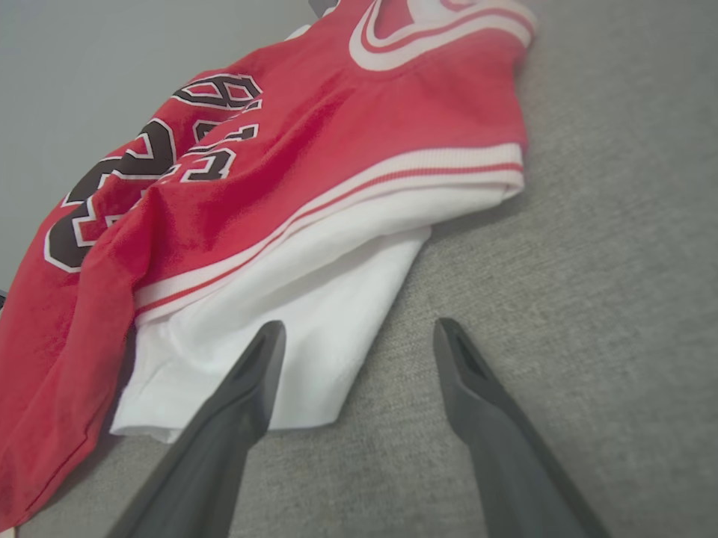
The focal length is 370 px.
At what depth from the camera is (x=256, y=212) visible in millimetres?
158

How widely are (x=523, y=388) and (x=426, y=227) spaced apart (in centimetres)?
5.4

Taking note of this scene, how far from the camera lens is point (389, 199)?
10.8cm

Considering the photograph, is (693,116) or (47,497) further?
(47,497)

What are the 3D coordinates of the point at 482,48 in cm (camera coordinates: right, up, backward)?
(4.1, 7.3, -12.7)

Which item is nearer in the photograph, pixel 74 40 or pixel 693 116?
pixel 693 116

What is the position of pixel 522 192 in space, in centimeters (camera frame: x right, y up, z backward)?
(4.7, 2.2, -10.8)

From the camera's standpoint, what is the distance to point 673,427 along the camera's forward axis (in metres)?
0.068

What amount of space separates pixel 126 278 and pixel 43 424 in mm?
82

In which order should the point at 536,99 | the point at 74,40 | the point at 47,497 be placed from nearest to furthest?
the point at 536,99, the point at 47,497, the point at 74,40

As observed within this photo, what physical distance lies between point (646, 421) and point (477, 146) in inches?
3.11

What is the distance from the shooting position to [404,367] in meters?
0.102

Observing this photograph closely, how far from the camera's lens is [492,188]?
10.1 centimetres

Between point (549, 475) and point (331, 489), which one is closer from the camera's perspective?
point (549, 475)

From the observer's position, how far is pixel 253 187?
0.160 meters

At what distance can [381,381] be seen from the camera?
0.103m

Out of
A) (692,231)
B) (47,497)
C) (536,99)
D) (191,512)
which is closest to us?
(191,512)

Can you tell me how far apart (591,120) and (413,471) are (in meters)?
0.109

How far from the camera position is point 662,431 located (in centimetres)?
6.9

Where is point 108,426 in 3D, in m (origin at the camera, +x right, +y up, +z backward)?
(-0.116, -0.073, -0.162)

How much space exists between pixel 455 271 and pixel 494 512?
0.202ft

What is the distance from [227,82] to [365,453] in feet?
0.828

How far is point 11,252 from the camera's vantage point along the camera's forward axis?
791mm
